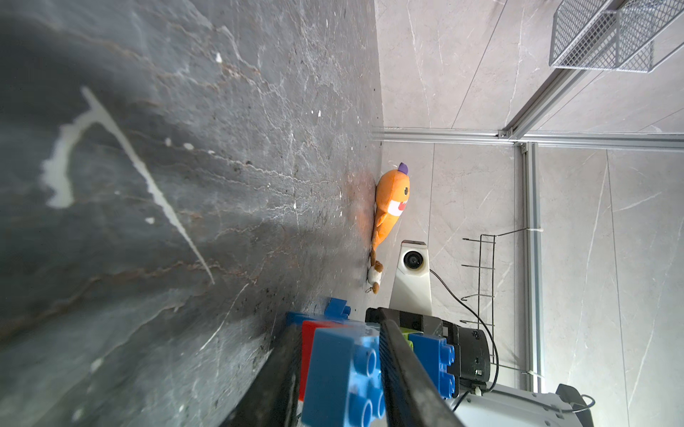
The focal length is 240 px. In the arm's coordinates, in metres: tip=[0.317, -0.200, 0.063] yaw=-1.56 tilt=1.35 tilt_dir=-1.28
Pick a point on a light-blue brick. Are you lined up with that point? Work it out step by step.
Light-blue brick: at (340, 373)
Where the gripper would land, going straight down: (228, 319)
Error right in the image ~ -0.015 m (measured parallel to the ground, though from here the point appears right of the landing spot)
Error up in the image ~ 0.001 m
Image right, in the arm's axes = (cos(yaw), sin(yaw)) = (cos(-1.56), sin(-1.56)) = (0.011, -1.000)
Image up, in the arm's axes = (-sin(yaw), cos(yaw)) = (1.000, 0.011)
Move = error right * image right + error up * image up = -0.015 * (0.011, -1.000) + 0.001 * (1.000, 0.011) = (0.001, 0.015) m
Goal = tip + move = (0.317, -0.200) + (0.001, 0.015) = (0.318, -0.185) m
Length of the move = sqrt(0.001**2 + 0.015**2) = 0.015 m
Lined up (within 0.02 m)? 0.015 < 0.02, so yes
